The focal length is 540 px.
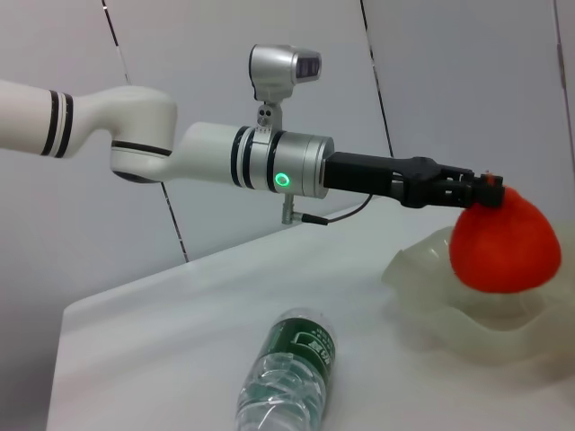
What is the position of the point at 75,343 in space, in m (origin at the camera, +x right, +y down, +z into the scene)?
(-0.276, 0.160, 0.694)

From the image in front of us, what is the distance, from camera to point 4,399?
34.24 inches

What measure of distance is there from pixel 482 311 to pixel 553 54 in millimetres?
301

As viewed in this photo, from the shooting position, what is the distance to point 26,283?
0.847 m

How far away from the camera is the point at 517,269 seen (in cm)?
40.1

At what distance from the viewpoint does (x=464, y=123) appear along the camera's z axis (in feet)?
2.569

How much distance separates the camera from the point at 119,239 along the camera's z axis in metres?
0.882

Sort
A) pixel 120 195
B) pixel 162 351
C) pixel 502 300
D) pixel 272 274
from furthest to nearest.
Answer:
pixel 120 195
pixel 272 274
pixel 162 351
pixel 502 300

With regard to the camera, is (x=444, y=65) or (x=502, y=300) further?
(x=444, y=65)

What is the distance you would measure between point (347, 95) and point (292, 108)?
0.104 m

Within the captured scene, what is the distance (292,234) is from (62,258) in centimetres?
36.6

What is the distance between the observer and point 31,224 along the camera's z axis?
2.735ft

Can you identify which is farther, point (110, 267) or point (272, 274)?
point (110, 267)

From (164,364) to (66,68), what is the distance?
0.479 m

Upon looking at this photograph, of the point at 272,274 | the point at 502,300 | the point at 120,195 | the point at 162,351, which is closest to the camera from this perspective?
the point at 502,300

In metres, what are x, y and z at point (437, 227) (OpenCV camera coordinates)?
(0.204, 0.015, 0.776)

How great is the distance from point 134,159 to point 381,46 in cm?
56.7

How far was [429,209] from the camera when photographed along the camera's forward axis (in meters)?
0.864

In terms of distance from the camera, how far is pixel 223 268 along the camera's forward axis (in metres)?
0.832

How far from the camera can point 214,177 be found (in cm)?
49.3

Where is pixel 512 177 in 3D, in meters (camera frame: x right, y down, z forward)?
(0.290, -0.052, 0.727)

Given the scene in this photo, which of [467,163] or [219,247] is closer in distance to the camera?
[467,163]

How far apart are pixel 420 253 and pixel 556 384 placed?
185 millimetres
